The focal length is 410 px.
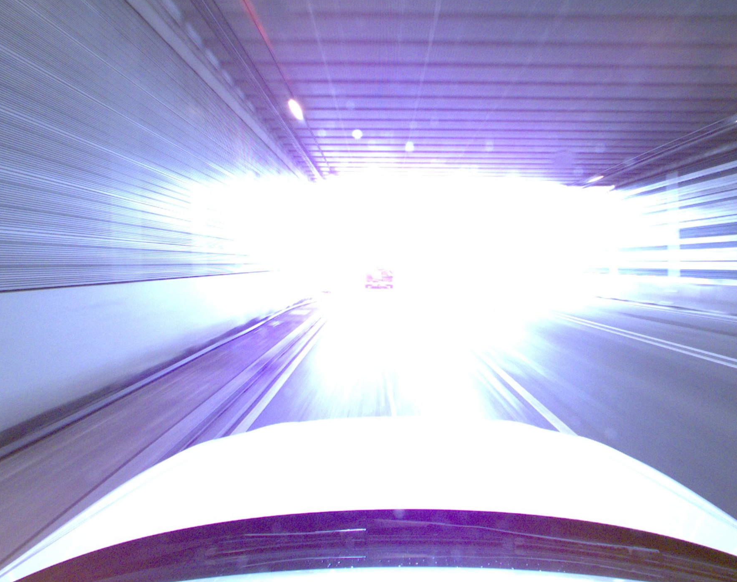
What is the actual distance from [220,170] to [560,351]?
7.19m

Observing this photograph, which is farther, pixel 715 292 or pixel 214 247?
pixel 715 292

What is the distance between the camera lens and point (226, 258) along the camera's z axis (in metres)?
8.48

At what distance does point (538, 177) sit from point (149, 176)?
16258 millimetres

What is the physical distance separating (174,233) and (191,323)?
4.93 feet

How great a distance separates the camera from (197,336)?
711 cm

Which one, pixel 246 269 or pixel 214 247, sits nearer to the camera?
pixel 214 247

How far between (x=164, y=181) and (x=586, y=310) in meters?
12.1

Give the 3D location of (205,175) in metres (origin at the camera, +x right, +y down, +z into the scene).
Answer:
(-2.96, -2.09, 7.40)

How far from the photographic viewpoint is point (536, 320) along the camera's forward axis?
34.2ft

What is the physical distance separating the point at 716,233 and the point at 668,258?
2.53 m

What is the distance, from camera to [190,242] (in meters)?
6.86

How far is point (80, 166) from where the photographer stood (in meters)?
4.40

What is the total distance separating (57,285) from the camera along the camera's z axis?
412cm

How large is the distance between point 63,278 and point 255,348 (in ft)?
11.8

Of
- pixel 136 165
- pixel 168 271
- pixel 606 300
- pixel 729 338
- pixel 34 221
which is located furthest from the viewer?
pixel 606 300

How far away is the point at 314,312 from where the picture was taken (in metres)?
12.7

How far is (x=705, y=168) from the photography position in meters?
13.2

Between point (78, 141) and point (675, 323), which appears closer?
point (78, 141)

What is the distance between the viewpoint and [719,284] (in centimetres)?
1152

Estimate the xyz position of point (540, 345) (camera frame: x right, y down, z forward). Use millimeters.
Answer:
(3151, 968, 7387)

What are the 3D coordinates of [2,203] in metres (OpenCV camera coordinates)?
(-3.06, -0.74, 3.51)

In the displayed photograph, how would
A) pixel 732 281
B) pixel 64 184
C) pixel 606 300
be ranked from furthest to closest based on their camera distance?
pixel 606 300 → pixel 732 281 → pixel 64 184
